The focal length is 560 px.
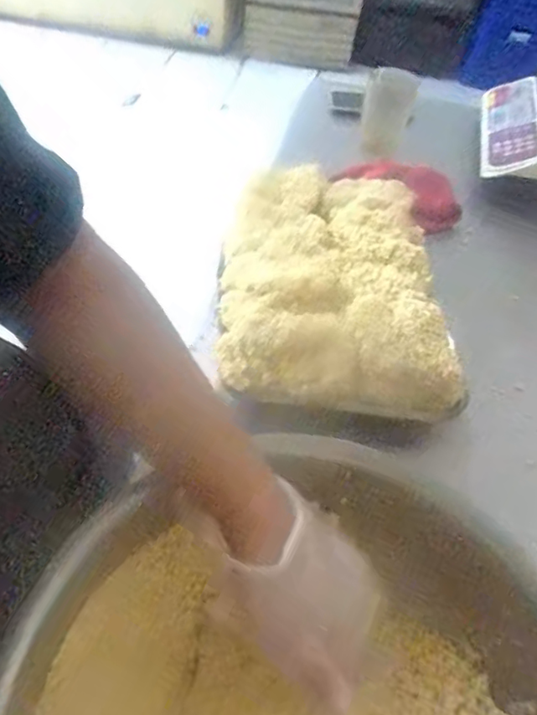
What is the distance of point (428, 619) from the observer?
45.7 centimetres

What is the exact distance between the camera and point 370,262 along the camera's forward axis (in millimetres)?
666

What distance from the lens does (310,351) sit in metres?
0.586

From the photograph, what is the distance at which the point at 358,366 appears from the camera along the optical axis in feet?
1.928

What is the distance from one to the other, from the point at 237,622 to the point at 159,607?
60 millimetres

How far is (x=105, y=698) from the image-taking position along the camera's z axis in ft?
1.323

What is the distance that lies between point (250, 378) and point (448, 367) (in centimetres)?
20.6

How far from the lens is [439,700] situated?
0.437m

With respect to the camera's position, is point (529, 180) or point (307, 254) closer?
point (307, 254)

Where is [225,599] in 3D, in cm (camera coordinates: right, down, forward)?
(-3.3, 18.2, 44.7)

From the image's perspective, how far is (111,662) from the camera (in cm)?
41.3

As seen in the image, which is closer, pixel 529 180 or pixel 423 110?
pixel 529 180

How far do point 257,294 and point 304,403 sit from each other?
0.135 metres

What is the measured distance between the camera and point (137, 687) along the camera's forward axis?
0.413 m

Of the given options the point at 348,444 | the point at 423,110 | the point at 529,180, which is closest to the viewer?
the point at 348,444

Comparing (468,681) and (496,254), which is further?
(496,254)

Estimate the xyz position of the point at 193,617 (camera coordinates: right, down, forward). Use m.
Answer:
(-0.056, 0.194, 0.441)

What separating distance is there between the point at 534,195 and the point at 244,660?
834 millimetres

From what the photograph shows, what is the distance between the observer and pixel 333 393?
22.96 inches

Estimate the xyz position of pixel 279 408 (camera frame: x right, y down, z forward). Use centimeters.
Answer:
(1.1, 5.1, 58.0)

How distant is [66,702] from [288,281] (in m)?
0.430

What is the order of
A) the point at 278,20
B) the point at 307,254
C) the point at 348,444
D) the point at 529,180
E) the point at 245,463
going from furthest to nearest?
the point at 278,20 → the point at 529,180 → the point at 307,254 → the point at 348,444 → the point at 245,463

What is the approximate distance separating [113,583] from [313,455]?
0.591 feet
